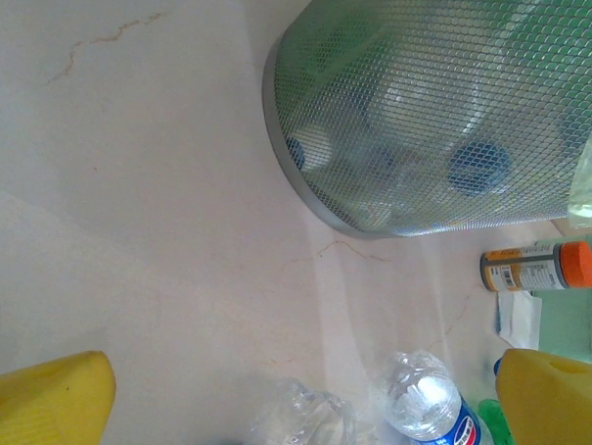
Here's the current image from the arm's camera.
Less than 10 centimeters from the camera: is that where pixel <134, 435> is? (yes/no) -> No
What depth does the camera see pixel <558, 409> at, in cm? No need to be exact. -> Approximately 7 centimeters
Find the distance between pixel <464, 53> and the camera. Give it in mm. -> Approximately 176 millimeters
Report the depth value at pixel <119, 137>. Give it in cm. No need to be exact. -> Approximately 22 centimeters
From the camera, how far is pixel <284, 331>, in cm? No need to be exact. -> Approximately 27 centimeters
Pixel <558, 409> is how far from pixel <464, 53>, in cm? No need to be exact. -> Approximately 16 centimeters
